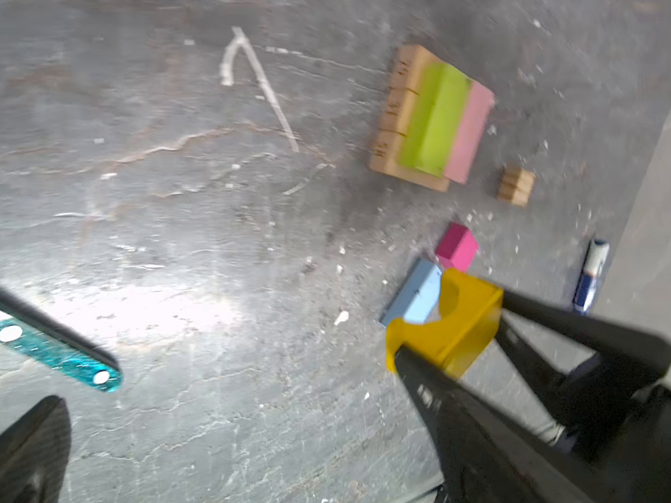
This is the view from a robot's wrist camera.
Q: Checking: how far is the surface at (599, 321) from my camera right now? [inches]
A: 8.4 inches
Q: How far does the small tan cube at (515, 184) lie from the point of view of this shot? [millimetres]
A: 385 millimetres
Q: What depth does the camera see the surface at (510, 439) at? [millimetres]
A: 85 millimetres
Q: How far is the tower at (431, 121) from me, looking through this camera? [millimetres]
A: 242 millimetres
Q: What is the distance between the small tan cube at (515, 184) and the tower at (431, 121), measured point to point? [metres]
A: 0.176 metres
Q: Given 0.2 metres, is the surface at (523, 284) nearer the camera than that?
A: no
